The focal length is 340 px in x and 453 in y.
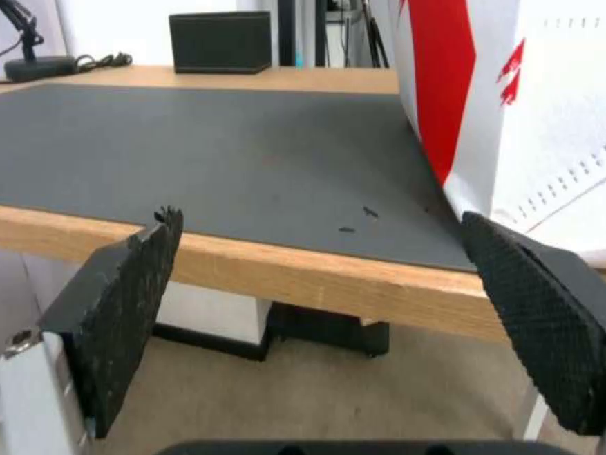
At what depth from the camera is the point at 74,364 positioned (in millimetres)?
73

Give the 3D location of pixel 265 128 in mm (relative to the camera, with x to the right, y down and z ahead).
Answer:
(-47, -95, 424)

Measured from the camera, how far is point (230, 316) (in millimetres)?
1206

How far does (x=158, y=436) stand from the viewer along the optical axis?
1.01 metres

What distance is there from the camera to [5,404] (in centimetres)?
6.2

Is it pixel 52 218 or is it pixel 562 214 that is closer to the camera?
pixel 562 214

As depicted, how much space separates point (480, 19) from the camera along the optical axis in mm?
183

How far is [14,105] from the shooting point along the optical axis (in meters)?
0.57

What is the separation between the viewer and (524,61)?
0.574ft

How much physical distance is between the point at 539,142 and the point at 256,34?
0.64m

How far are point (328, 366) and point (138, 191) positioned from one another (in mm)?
966

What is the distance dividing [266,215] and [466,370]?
1.11 m

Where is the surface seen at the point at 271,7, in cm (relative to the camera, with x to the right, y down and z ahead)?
(-9.7, -51.5, 102.9)

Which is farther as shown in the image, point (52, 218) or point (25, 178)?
point (25, 178)

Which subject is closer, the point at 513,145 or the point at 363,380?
the point at 513,145

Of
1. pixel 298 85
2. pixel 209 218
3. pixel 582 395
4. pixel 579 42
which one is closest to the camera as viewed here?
pixel 582 395

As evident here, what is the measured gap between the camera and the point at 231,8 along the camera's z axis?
0.83 m

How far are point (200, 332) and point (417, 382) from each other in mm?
778

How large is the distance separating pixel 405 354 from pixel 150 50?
108.7cm

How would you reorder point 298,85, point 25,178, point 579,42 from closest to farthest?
point 579,42
point 25,178
point 298,85

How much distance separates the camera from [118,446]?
0.99m

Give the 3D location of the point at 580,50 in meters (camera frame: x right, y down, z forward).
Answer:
(0.140, -0.067, 0.169)

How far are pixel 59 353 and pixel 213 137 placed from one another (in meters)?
0.35
